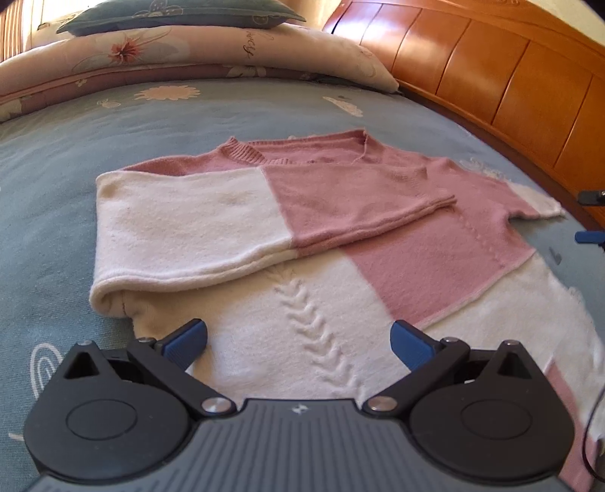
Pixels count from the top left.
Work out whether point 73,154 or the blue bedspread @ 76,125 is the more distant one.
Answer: the blue bedspread @ 76,125
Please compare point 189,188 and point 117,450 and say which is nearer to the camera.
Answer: point 117,450
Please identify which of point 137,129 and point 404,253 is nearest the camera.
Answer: point 404,253
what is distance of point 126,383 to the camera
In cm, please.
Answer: about 6.0 centimetres
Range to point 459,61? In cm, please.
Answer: about 71.9 centimetres
